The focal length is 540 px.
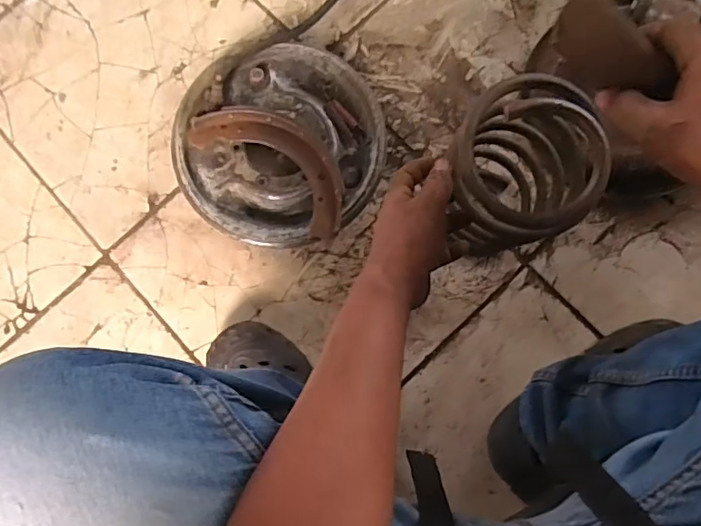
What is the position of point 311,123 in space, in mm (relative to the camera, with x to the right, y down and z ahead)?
(-52, -185, 722)

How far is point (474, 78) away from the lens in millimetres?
742

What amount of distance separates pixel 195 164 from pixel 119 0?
309 millimetres

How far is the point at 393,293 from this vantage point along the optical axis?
377mm

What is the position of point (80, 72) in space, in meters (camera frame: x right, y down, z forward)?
(-0.390, -0.275, 0.794)

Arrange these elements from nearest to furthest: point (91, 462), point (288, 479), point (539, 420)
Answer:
point (91, 462)
point (288, 479)
point (539, 420)

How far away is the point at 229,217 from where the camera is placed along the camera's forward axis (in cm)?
69.5

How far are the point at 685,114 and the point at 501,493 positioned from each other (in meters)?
0.514

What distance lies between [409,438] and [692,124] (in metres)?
0.490

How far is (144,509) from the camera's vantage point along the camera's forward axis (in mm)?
268

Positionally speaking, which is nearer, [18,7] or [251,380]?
[251,380]

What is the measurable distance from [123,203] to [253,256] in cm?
20.0

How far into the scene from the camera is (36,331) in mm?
735

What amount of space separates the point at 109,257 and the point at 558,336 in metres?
0.607

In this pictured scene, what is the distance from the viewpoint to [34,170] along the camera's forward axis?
776 millimetres

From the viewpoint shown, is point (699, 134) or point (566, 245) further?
point (566, 245)

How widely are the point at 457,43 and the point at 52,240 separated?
624mm

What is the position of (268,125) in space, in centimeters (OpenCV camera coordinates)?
(-10.2, -17.1, 67.8)

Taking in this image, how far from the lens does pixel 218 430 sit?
313 millimetres

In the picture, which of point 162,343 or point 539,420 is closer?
point 539,420

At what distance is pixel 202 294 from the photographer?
28.57 inches

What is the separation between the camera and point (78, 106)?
0.787 metres

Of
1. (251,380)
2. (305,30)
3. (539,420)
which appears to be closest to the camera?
(251,380)
